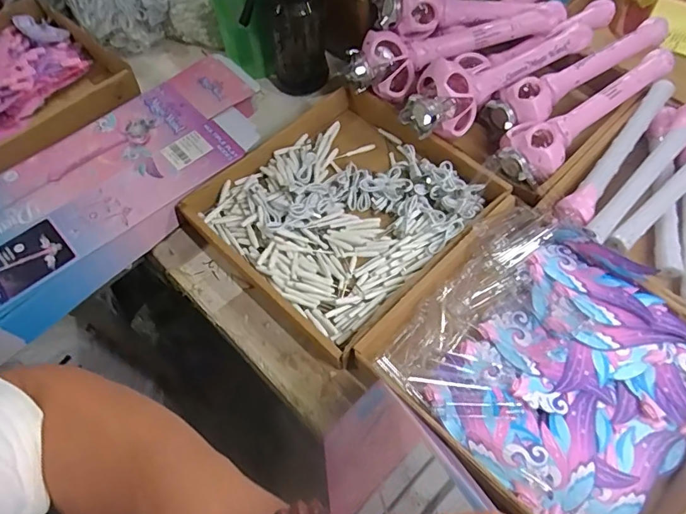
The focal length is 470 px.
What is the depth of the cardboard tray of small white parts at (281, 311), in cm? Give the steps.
Opposite edges: (445, 140), (272, 318)
Physical size: about 38.1 cm
Size in pixels = sqrt((445 - 272)^2 + (318 - 140)^2) = 248 px
Depth = focal length * physical size / size in pixels = 470 * 38.1 / 248 = 72.2 cm
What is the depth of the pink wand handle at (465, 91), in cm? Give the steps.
Opposite edges: (420, 137), (580, 24)
Physical size: about 32.1 cm
Size in pixels = sqrt((580 - 420)^2 + (137 - 24)^2) = 196 px
Depth = focal length * physical size / size in pixels = 470 * 32.1 / 196 = 77.0 cm
